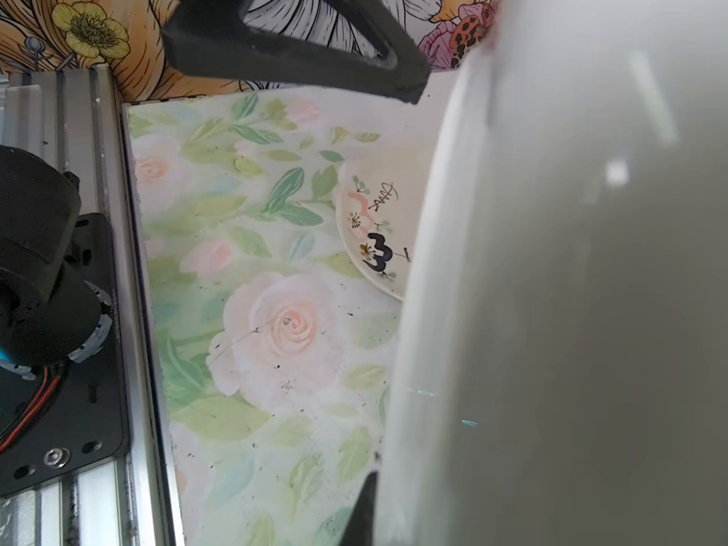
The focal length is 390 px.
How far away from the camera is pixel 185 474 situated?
28.3cm

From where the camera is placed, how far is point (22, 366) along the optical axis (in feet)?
0.974

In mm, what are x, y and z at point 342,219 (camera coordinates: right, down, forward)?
(-18, -47, 377)

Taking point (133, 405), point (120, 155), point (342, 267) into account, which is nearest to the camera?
point (133, 405)

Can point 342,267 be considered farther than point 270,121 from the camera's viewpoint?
No

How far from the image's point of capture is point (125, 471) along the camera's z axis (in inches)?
11.14

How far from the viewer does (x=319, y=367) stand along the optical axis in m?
0.323

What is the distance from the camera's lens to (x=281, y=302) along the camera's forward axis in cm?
35.2

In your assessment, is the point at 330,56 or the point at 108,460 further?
the point at 108,460

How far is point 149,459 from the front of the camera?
286mm

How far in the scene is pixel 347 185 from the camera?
406mm

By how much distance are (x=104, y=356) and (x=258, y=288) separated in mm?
115

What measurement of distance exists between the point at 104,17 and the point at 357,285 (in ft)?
1.273

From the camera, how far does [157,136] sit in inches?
17.32

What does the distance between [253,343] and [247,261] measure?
3.01 inches

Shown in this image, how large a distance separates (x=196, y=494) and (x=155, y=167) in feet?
0.955

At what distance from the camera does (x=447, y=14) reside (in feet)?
1.845

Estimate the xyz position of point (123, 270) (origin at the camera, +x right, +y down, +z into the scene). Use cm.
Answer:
(-19.9, -0.3, 35.8)

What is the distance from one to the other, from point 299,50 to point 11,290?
0.193 m

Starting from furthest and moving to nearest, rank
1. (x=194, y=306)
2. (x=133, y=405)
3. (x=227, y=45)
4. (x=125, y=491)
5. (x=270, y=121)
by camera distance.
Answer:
1. (x=270, y=121)
2. (x=194, y=306)
3. (x=133, y=405)
4. (x=125, y=491)
5. (x=227, y=45)

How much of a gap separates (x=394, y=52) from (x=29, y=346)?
0.288m

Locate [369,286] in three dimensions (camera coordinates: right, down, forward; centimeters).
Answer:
(0.8, 1.2, 36.5)
